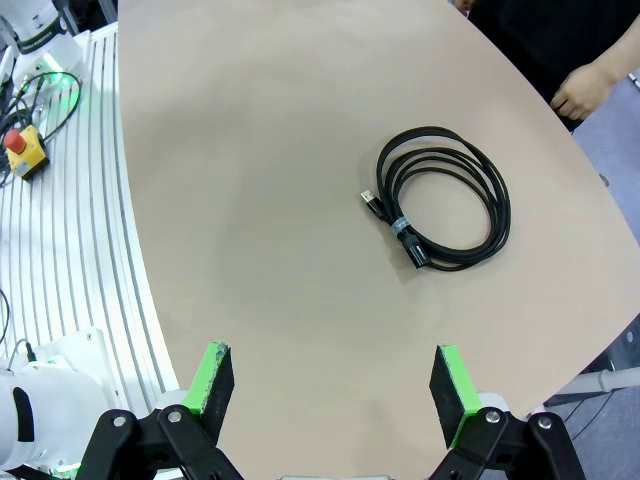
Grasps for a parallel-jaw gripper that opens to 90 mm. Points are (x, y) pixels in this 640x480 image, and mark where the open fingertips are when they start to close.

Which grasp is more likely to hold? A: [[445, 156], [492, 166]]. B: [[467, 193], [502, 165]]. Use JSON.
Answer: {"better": "B", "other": "off_balance"}

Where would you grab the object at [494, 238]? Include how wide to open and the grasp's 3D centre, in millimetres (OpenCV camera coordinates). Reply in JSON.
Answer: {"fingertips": [[460, 178], [477, 144]], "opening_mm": 63, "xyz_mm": [178, -104, 399]}

